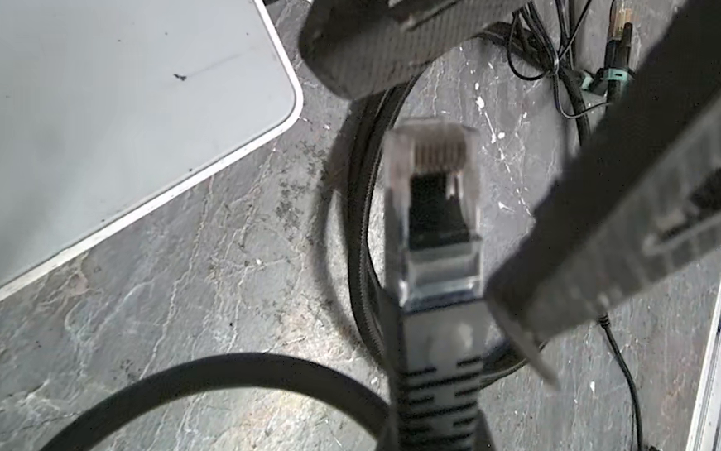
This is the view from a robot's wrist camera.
**The point at (641,419) to the point at (332,432), how far (inches)?**
8.8

**How far into the scene is the point at (11,182), counting from the camera (inches)?**
5.6

**Work out how far the point at (202,46) is from the camera's viewpoint. Measure in inches.**
6.4

**What's farther from the viewpoint: the point at (51,426) or the point at (641,419)?**
point at (641,419)

**please estimate depth for the point at (60,287)
Measure in inches.**
6.7

**Out of the point at (86,103) and the point at (332,432), which one is the farther away?**
point at (332,432)

